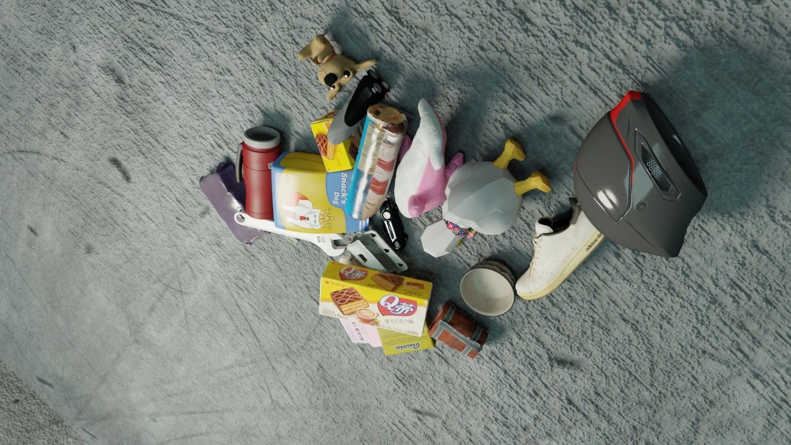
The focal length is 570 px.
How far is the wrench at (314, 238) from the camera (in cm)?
131.7
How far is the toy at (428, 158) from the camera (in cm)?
106.4
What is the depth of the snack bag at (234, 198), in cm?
136.7
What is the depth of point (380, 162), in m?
1.059
